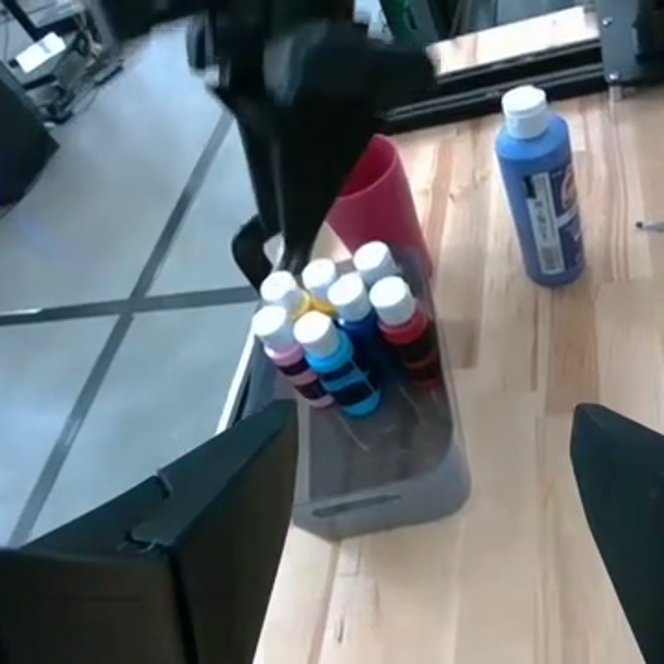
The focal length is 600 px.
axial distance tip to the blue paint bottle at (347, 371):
30.6 cm
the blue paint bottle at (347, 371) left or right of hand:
left
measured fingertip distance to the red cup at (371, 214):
36.3 cm
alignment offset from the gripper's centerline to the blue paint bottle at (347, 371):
left: 3.9 cm, down: 11.7 cm
